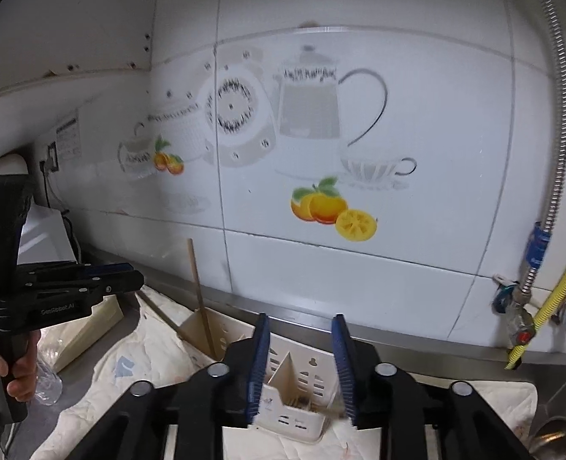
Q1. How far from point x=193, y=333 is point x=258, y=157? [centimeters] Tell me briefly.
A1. Close to 23 cm.

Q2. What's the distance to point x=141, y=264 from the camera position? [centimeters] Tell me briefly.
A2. Roughly 48 cm from the viewpoint.

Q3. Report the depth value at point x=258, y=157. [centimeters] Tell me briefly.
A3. Roughly 29 cm.

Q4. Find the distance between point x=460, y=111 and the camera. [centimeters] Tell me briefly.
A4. About 19 cm.

